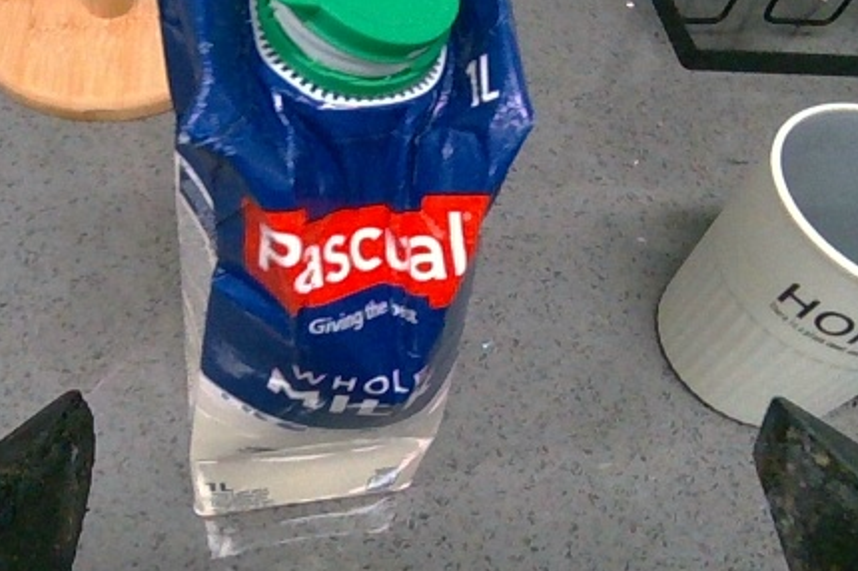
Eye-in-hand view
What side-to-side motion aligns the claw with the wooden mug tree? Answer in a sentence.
To be in line with the wooden mug tree, the fingertips should slide 142 mm to the left.
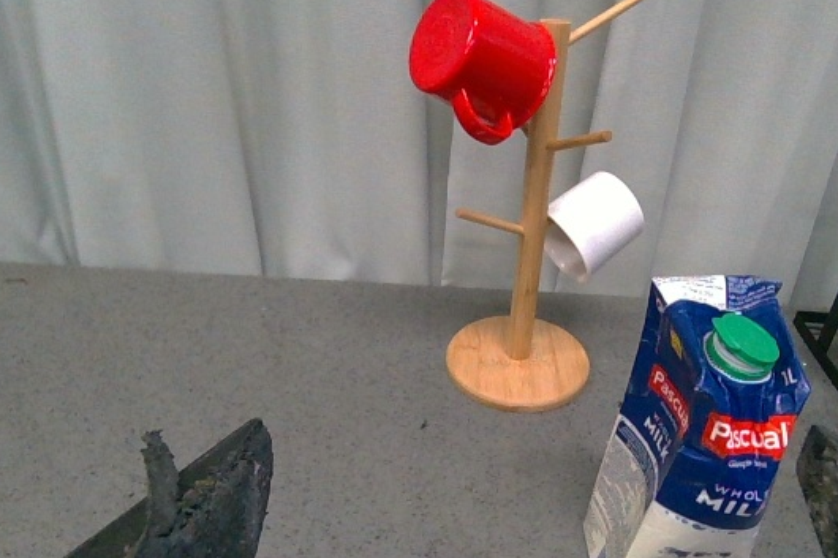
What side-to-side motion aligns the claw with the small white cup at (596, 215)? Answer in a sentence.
To be in line with the small white cup at (596, 215), the fingertips should slide 90 mm to the right.
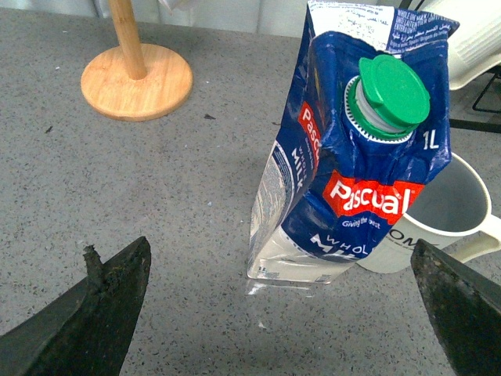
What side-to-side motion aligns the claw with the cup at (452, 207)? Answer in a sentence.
To be in line with the cup at (452, 207), the fingertips should slide 154 mm to the right.
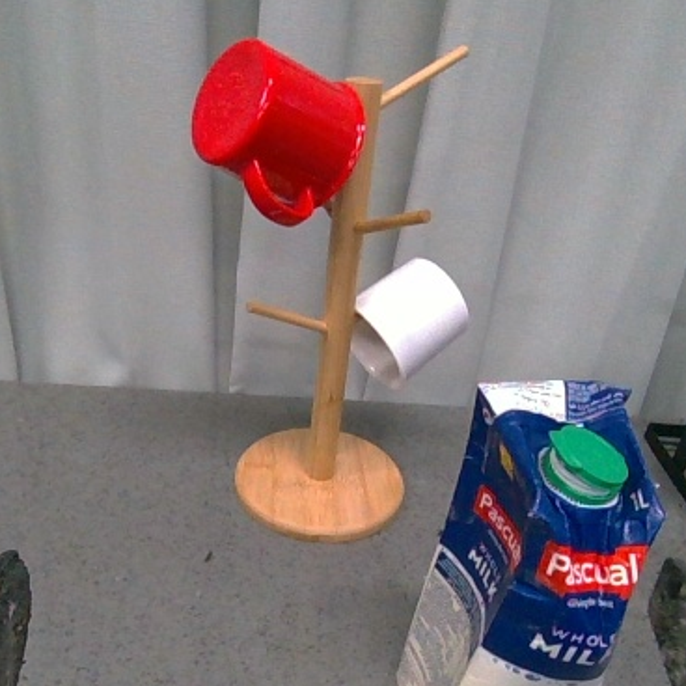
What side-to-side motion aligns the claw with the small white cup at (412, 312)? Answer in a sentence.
To be in line with the small white cup at (412, 312), the fingertips should slide 89 mm to the right.
